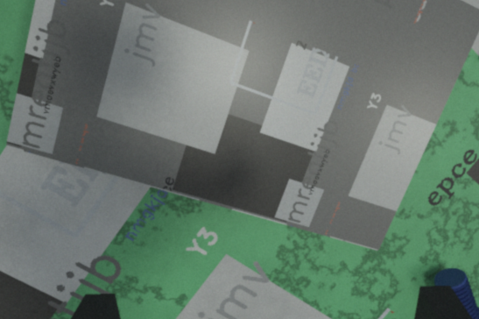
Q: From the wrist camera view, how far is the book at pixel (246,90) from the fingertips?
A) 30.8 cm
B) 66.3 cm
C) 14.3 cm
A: C
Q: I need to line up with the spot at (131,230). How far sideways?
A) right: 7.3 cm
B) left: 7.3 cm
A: B
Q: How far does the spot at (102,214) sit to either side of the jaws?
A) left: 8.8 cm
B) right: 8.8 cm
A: A
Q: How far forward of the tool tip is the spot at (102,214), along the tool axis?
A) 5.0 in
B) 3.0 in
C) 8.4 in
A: A
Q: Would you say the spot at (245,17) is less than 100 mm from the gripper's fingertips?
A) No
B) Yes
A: A
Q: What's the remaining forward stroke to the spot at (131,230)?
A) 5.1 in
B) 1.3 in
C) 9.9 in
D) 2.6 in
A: A
